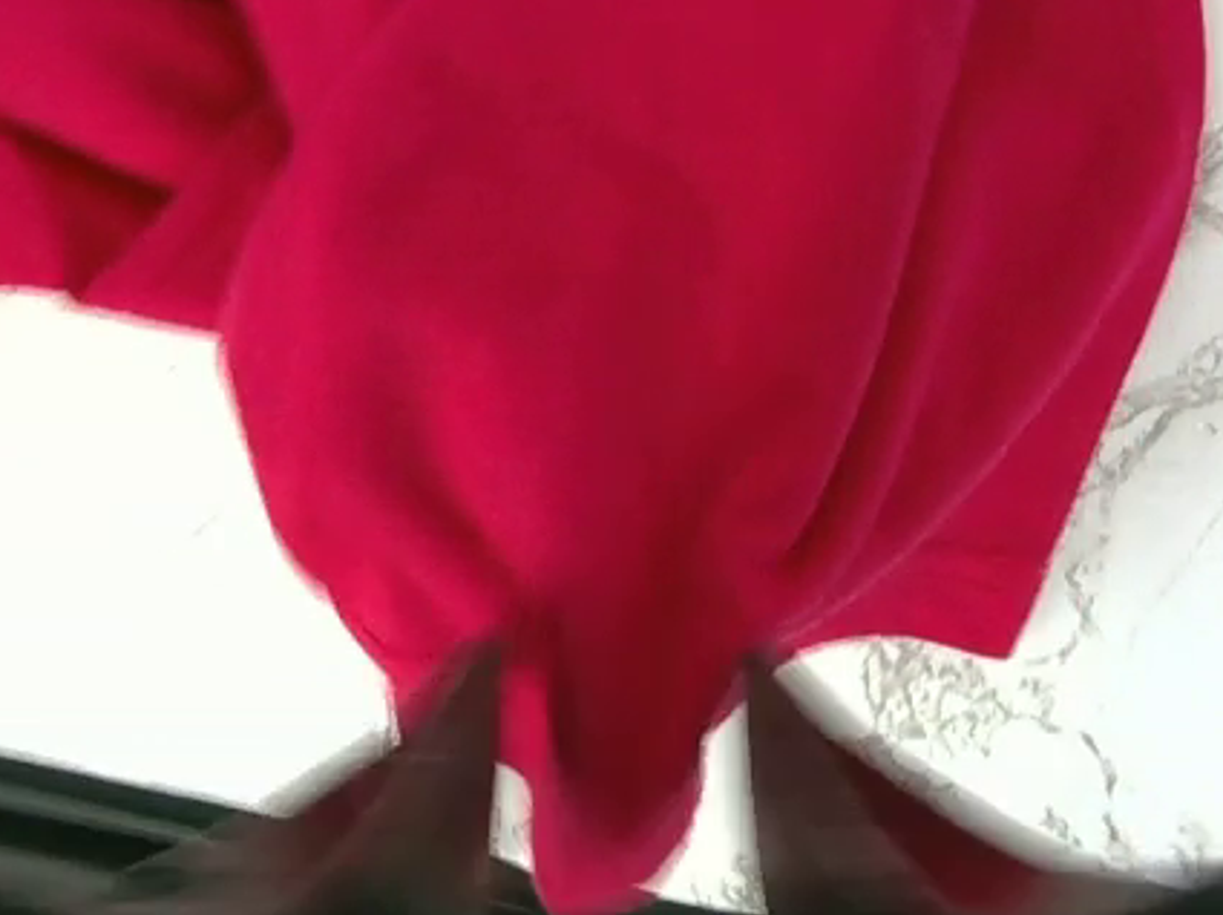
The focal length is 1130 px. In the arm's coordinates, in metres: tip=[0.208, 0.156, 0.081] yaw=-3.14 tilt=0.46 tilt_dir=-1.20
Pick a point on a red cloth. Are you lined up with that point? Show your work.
Red cloth: pixel (669, 202)
Going straight down, the gripper lands at: (619, 663)
Offset right in the picture ≈ 0.002 m
Offset up in the picture ≈ 0.055 m
Picture right, in the arm's axes = (cos(yaw), sin(yaw)) = (cos(-3.14), sin(-3.14)) = (-1.000, -0.002)
Picture up, in the arm's axes = (-sin(yaw), cos(yaw)) = (0.002, -1.000)
Move = offset right × picture right + offset up × picture up = 0.002 × (-1.000, -0.002) + 0.055 × (0.002, -1.000) = (-0.002, -0.055) m
Goal = tip + move = (0.208, 0.156) + (-0.002, -0.055) = (0.206, 0.101) m
Length of the move = √((-0.002)² + (-0.055)²) = 0.055 m
Lined up (within 0.02 m)? 0.055 ≥ 0.02, so no
